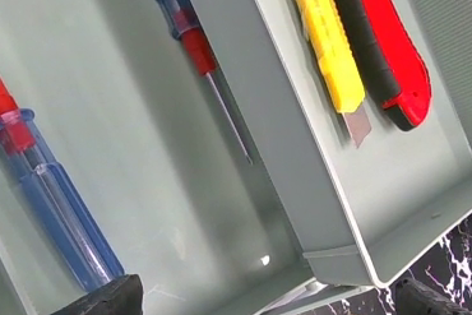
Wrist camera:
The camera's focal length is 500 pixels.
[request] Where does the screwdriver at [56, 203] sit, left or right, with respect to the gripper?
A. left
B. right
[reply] A
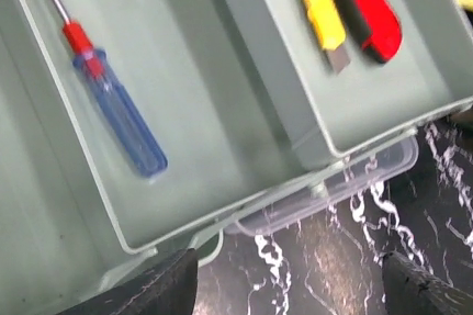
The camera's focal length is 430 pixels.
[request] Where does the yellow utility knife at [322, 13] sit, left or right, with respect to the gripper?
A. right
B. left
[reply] A
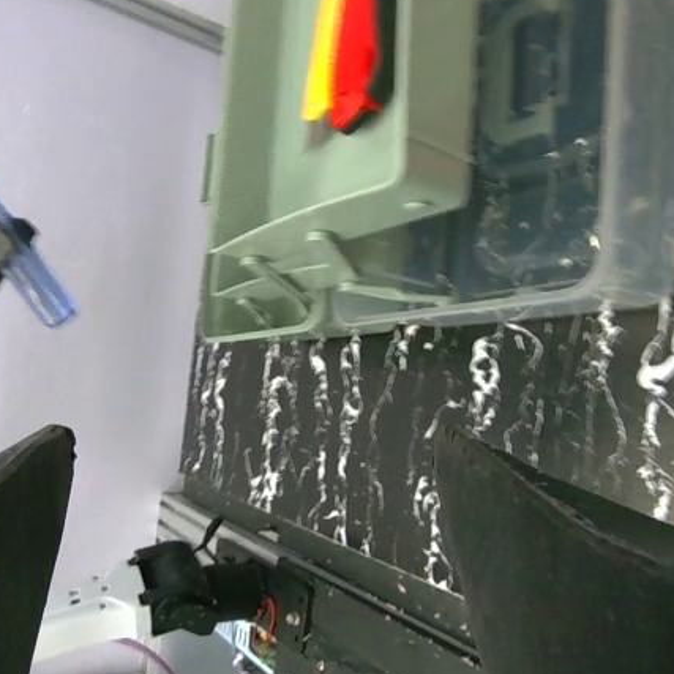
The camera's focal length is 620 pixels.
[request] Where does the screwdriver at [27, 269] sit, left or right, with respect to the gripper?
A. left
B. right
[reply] A
